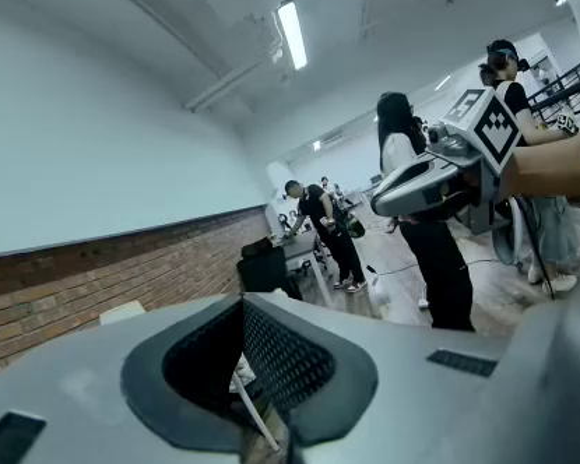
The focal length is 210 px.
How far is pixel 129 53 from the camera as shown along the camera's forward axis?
113.6 centimetres

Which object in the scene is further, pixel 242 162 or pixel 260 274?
pixel 242 162

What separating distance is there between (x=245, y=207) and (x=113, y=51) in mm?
2307

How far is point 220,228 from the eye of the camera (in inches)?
84.71

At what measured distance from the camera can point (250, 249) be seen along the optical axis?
2.237 metres

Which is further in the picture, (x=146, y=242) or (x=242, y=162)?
(x=242, y=162)

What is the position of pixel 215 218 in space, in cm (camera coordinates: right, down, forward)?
(-77.8, -12.7, 214.4)

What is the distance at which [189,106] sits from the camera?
1.979 meters

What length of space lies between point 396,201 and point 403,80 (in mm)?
3837

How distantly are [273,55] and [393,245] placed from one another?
2988mm

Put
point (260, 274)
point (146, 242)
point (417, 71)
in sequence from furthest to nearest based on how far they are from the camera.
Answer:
point (417, 71) → point (260, 274) → point (146, 242)

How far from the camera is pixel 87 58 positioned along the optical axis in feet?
2.354

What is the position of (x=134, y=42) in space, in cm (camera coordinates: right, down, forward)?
(-132.2, -170.1, 106.8)

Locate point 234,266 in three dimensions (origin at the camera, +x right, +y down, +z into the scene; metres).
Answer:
(-0.567, 0.369, 2.165)

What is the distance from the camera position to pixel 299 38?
1840 mm

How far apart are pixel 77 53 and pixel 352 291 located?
11.077 feet

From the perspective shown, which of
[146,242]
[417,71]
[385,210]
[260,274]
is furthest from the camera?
[417,71]

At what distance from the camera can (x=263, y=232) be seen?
11.029 ft

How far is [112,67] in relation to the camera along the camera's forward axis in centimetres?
96.2

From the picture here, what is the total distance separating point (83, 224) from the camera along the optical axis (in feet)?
2.206

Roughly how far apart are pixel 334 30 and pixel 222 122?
223.0 cm

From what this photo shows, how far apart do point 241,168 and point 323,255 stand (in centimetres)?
190.2
